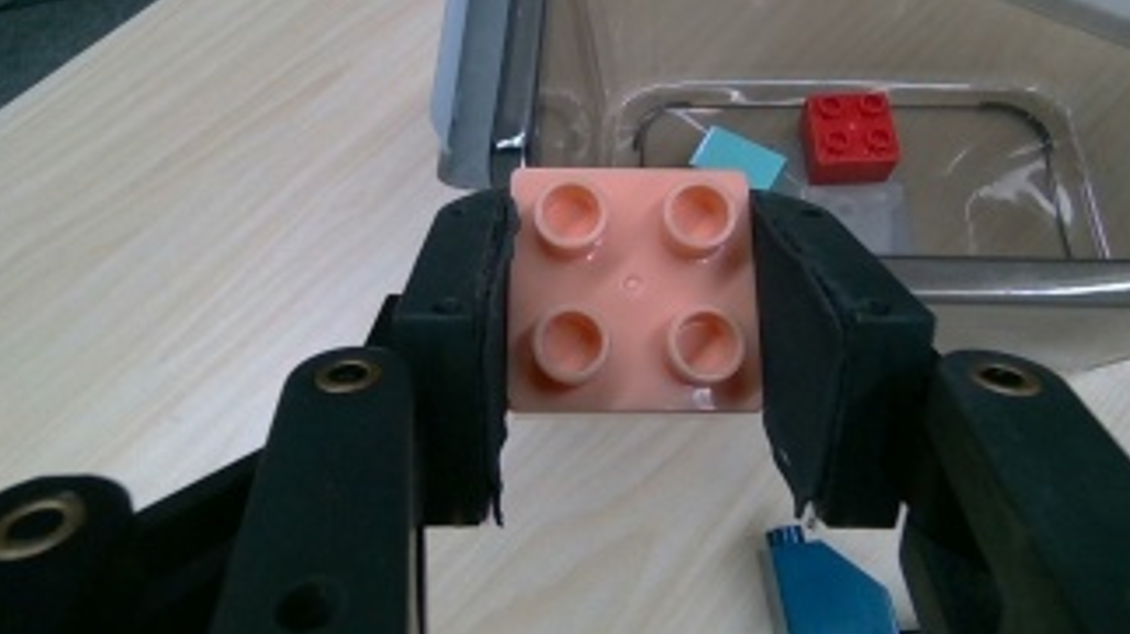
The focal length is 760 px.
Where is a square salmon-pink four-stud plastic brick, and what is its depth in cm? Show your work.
Position in the image: (631, 313)
Edges: (634, 169), (634, 408)
Size in pixels = 408 - 169 = 239 px
True size ~ 3.5 cm
Distance from the camera = focal length * true size / size in pixels = 760 * 3.5 / 239 = 11.1 cm
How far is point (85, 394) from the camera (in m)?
0.309
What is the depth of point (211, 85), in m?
0.373
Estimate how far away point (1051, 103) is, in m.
0.325
